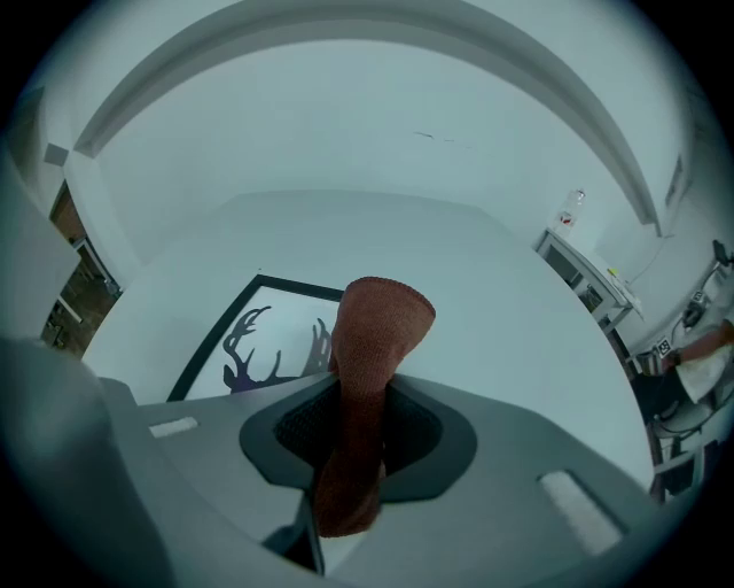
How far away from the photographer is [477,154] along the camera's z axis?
0.51 meters

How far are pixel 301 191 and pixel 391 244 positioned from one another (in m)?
0.49

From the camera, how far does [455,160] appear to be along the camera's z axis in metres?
0.54

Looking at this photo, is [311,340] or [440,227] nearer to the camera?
[311,340]

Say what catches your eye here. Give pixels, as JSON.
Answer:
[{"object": "rust-brown cloth", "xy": [375, 343]}]

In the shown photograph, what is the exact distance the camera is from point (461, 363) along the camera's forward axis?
0.506 ft

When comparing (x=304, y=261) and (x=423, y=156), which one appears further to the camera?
(x=423, y=156)

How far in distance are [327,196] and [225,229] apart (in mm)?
318

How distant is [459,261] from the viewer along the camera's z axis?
0.29 m

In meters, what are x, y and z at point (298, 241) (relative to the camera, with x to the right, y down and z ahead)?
(-0.124, -0.087, 0.298)

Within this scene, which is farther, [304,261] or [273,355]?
[304,261]

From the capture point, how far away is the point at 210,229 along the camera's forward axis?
342 mm

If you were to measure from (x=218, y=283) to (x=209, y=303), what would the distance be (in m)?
0.04

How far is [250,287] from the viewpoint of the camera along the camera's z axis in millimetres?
199

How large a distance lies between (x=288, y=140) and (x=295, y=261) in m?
0.58

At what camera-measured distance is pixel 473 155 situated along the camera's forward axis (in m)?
0.51

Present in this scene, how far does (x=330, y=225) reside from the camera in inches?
13.94

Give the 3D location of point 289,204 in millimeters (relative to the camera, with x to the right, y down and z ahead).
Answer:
(-226, -247, 453)
